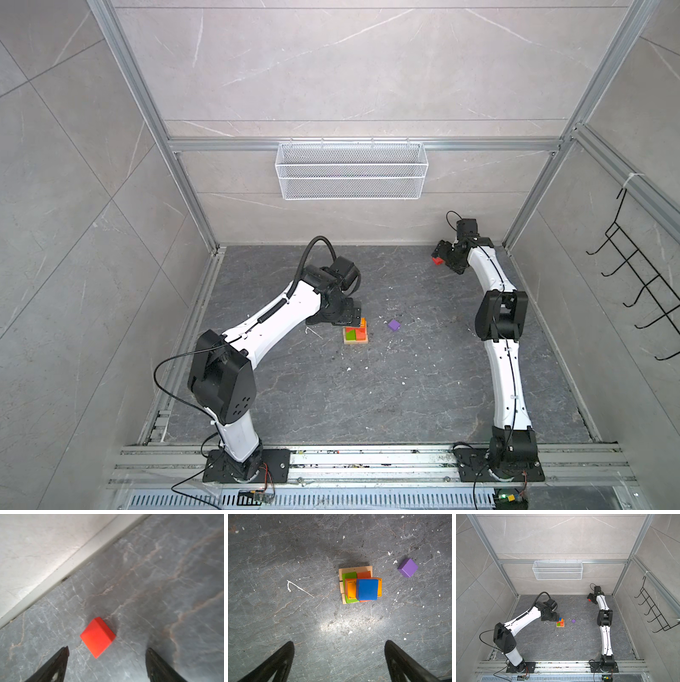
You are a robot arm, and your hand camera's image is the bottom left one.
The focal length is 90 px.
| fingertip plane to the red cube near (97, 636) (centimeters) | 1.2 |
